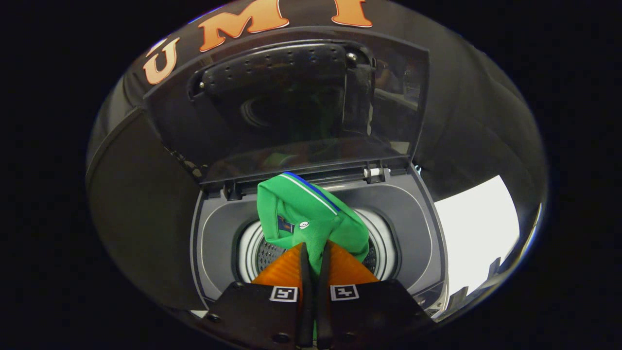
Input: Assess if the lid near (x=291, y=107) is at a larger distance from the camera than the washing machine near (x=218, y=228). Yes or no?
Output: No.
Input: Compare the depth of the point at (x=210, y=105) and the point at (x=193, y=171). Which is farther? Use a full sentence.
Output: Of the point at (x=210, y=105) and the point at (x=193, y=171), the more distant from the viewpoint is the point at (x=193, y=171).
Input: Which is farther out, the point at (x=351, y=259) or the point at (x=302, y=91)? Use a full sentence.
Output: Seen from the camera, of the point at (x=351, y=259) and the point at (x=302, y=91) the further one is the point at (x=302, y=91).
